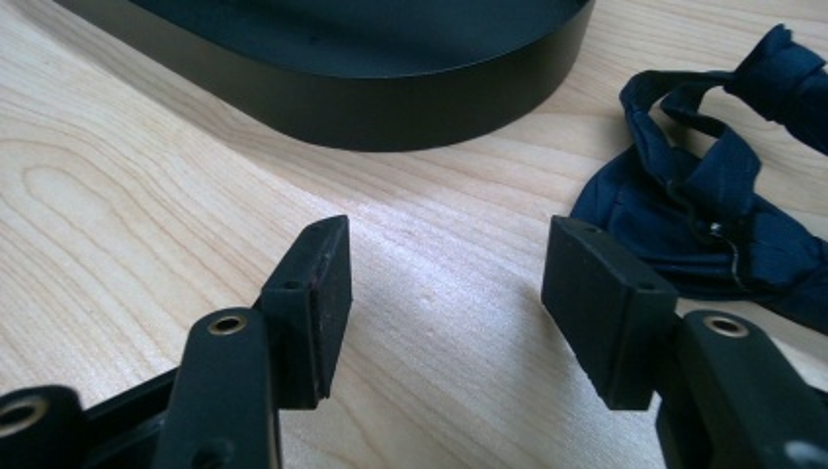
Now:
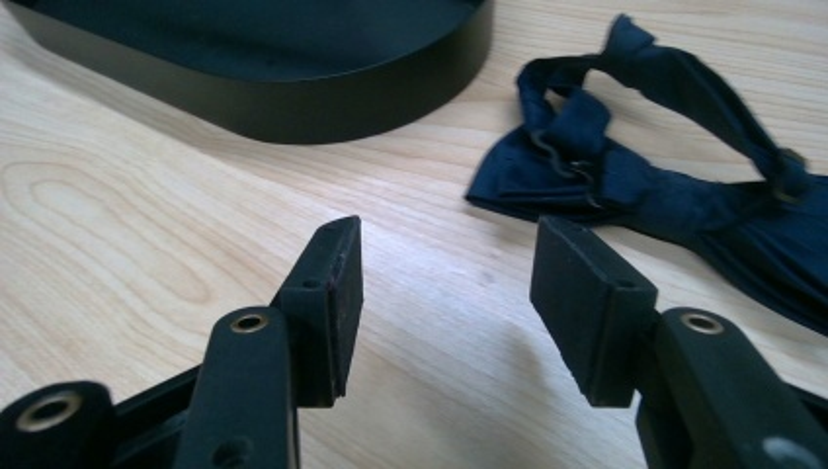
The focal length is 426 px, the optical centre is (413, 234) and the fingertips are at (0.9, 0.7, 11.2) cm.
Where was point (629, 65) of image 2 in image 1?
[783, 95]
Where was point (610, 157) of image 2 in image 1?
[760, 221]
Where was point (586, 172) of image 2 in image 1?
[729, 239]
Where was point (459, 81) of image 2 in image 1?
[546, 88]
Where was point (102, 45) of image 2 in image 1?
[115, 4]
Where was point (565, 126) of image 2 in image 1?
[709, 176]
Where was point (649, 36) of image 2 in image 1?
[818, 59]
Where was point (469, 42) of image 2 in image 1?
[564, 44]
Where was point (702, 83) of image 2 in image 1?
out of view
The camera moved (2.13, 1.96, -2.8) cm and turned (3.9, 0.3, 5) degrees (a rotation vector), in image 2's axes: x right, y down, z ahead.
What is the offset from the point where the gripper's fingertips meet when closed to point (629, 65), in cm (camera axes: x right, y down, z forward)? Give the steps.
Match in image 1: (783, 95)
Lens distortion: small
With the camera's turn undone = (783, 95) rotated by (-3.9, -0.3, -5) degrees = (759, 96)
Disparity in x = 759 - 629 = 130 px
Pixels from centre = 759 - 413 = 346 px
Depth = (focal length * move right - pixels from centre * move ahead) / disparity = (426 * 2.13 - 346 * (-2.8)) / 130 = (907.38 - (-968.8)) / 130 = 1876.18 / 130 = 14.4 cm
Right of the camera = (x - centre x) * depth / focal length = (629 - 413) * 14.4 / 426 = 7.3 cm
Down from the camera = (y - centre y) * depth / focal length = (65 - 234) * 14.4 / 426 = -5.7 cm
Offset = (right, down, depth) - fingertips = (7.3, -5.7, 14.4) - (0.9, 0.7, 11.2) = (6.4, -6.4, 3.2) cm
Between the fingers? no
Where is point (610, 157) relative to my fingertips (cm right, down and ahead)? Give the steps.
Match in image 1: (760, 221)
Lens distortion: small
With the camera's turn undone = (760, 221) rotated by (-3.9, -0.3, -5) degrees = (754, 220)
Disparity in x = 754 - 610 = 144 px
Pixels from centre = 754 - 413 = 341 px
Depth = (focal length * move right - pixels from centre * move ahead) / disparity = (426 * 2.13 - 341 * (-2.8)) / 144 = (907.38 - (-954.8)) / 144 = 1862.18 / 144 = 12.9 cm
Right of the camera = (x - centre x) * depth / focal length = (610 - 413) * 12.9 / 426 = 6.0 cm
Down from the camera = (y - centre y) * depth / focal length = (157 - 234) * 12.9 / 426 = -2.3 cm
Offset = (right, down, depth) - fingertips = (6.0, -2.3, 12.9) - (0.9, 0.7, 11.2) = (5.1, -3.0, 1.7) cm
Between the fingers? no
